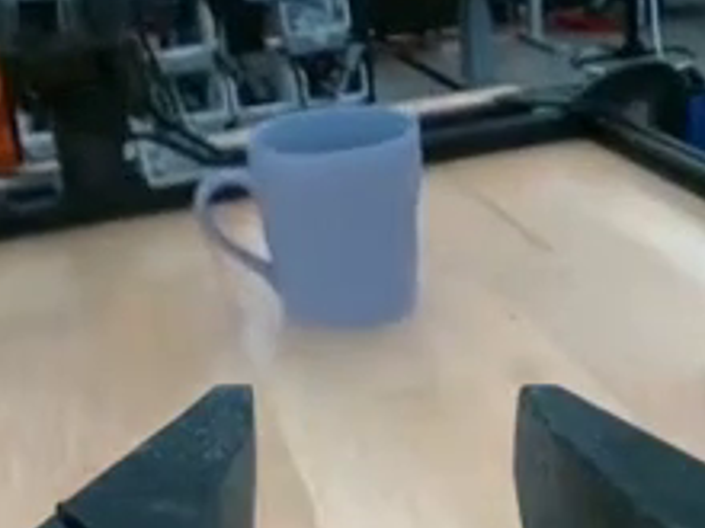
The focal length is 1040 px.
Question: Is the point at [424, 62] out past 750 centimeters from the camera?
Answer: No.

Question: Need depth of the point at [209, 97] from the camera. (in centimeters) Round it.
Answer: Around 236 centimeters.

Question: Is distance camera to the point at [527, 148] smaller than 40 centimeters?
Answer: No.

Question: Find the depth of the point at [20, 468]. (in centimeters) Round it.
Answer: I'd say 44 centimeters.

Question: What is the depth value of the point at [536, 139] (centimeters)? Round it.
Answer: 79 centimeters from the camera.

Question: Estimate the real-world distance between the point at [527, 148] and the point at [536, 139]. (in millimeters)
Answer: About 12 millimeters.

